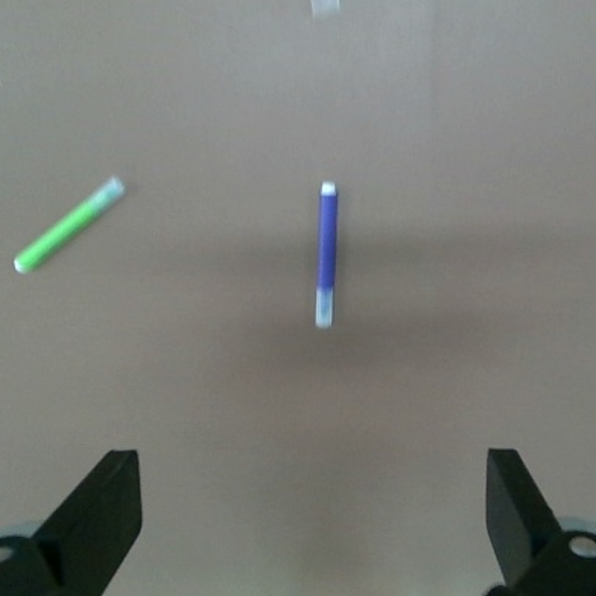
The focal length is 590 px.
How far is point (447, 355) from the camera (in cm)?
56.4
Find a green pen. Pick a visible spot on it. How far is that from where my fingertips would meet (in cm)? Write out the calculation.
Where the fingertips would meet: at (314, 463), depth ≈ 16.4 cm
Green pen: at (101, 199), depth ≈ 53.9 cm
Forward = object depth - fingertip depth = 53.9 - 16.4 = 37.5 cm
Right of the fingertips ≈ -21.9 cm
Down from the fingertips ≈ -10.0 cm
Straight-line distance = √(forward² + right² + down²) = √(37.5² + (-21.9)² + (-10.0)²) = 44.6 cm
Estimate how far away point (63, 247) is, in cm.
55.8
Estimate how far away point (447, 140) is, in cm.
52.2
